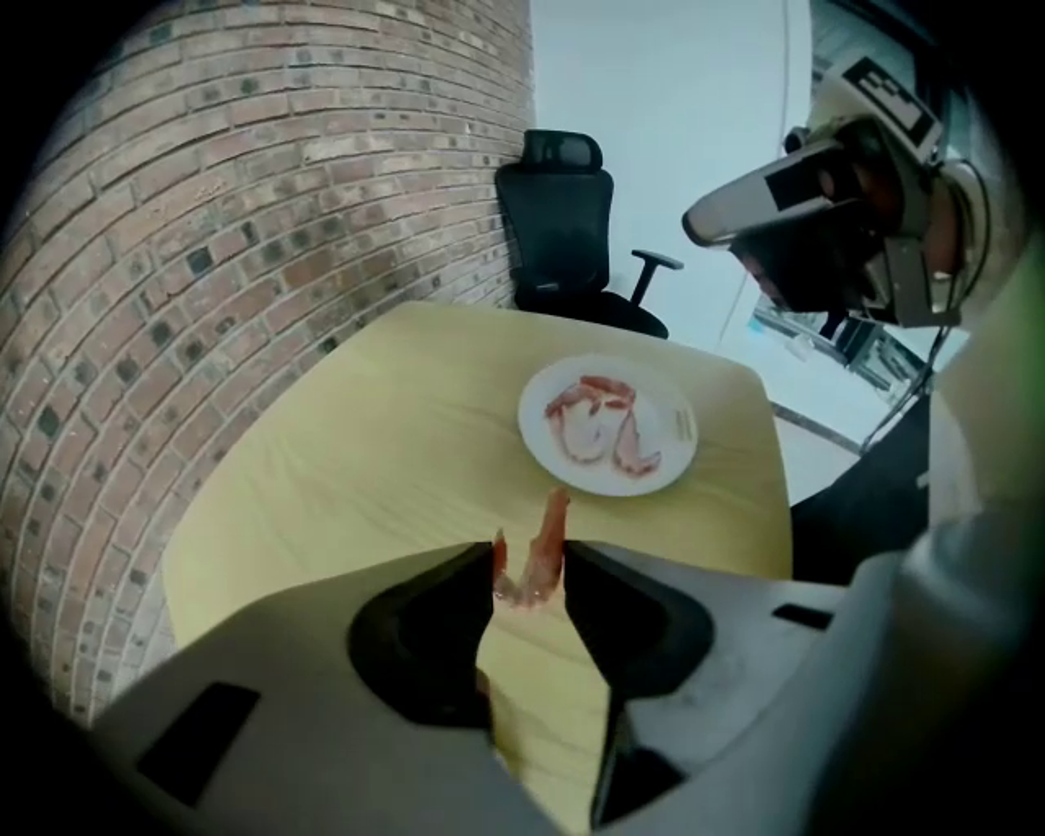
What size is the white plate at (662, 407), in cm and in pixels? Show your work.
Actual span ≈ 15.1 cm
Edges: (521, 397), (693, 454)
Span in pixels = √((693 - 521)² + (454 - 397)²) = 181 px
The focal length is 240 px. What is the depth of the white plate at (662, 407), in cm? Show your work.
Depth = focal length · actual span / span in pixels = 240 · 15.1 / 181 = 20.0 cm
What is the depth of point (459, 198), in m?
0.622
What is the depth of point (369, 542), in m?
0.151
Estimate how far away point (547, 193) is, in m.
0.764
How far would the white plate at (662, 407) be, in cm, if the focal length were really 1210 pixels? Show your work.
Depth = focal length · actual span / span in pixels = 1210 · 15.1 / 181 = 100.9 cm
